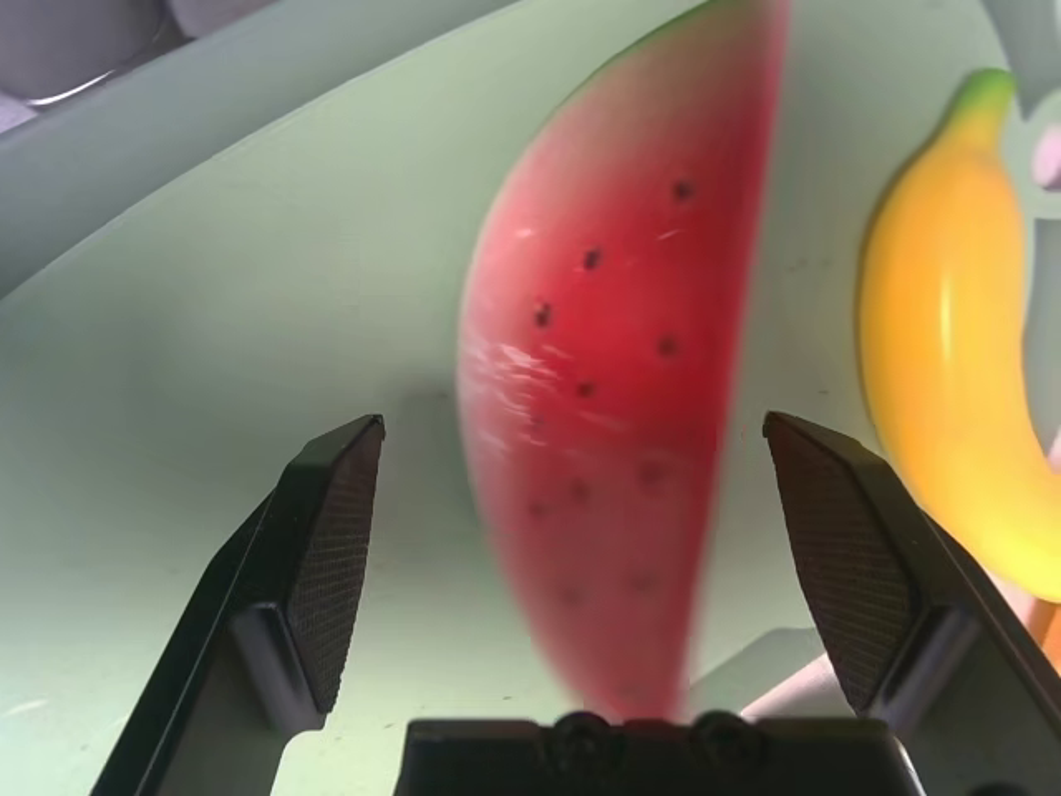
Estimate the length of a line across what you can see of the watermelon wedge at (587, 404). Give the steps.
Physical size ≈ 14.0 cm
Edges: (548, 656), (645, 38)
Size in the image = √((645 − 548)² + (656 − 38)²) = 626 px
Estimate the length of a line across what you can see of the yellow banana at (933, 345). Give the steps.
Physical size ≈ 3.8 cm
Edges: (861, 354), (1019, 335)
Size in the image = √((1019 − 861)² + (354 − 335)²) = 159 px
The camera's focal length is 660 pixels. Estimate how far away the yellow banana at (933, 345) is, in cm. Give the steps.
Distance = focal length × physical size / size in the image = 660 × 3.8 / 159 = 15.8 cm
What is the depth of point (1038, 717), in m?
0.066
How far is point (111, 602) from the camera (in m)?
0.134
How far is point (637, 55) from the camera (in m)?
0.127
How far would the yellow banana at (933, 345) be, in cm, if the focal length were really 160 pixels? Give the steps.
Distance = focal length × physical size / size in the image = 160 × 3.8 / 159 = 3.8 cm
